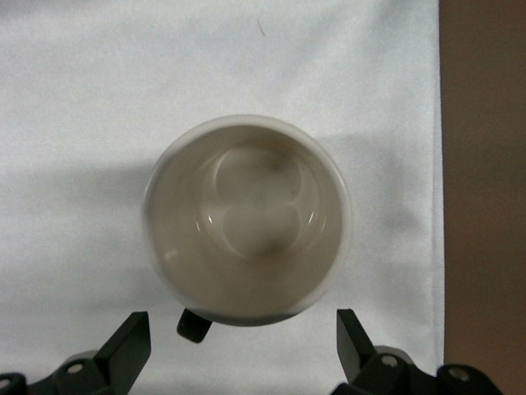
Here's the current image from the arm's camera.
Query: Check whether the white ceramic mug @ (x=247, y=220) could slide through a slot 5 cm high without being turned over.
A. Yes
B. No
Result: B.
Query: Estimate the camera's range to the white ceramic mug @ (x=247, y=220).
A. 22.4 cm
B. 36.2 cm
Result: A.
